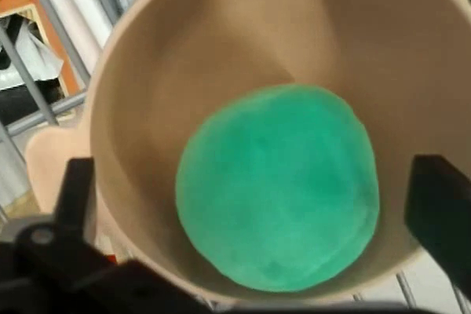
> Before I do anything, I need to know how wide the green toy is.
Roughly 7 centimetres.
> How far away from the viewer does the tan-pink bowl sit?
Roughly 19 centimetres.
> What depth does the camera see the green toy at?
Roughly 18 centimetres.
